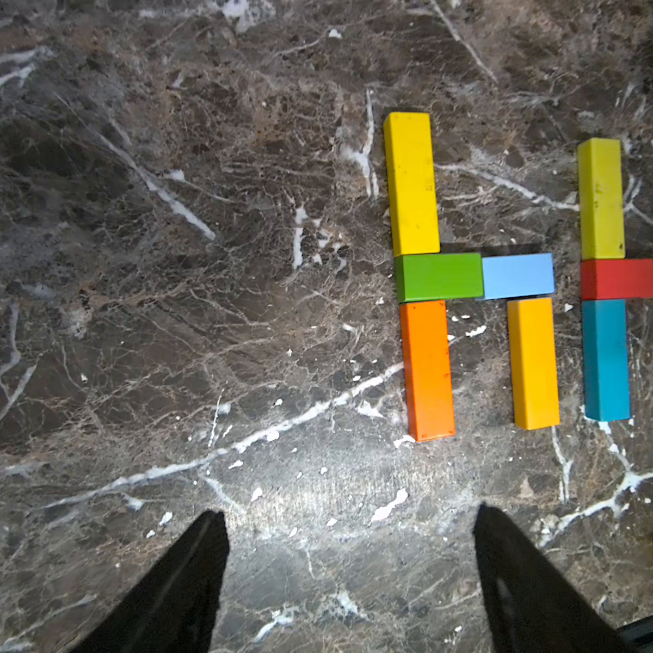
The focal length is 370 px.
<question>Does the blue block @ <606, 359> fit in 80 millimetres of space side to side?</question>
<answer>Yes</answer>
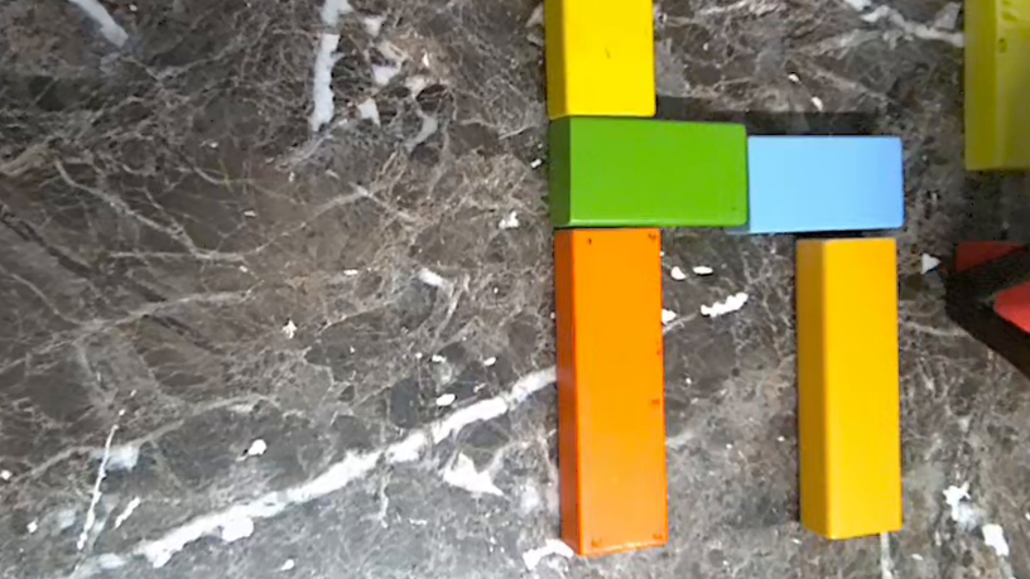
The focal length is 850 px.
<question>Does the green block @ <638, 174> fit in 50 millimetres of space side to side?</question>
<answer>Yes</answer>
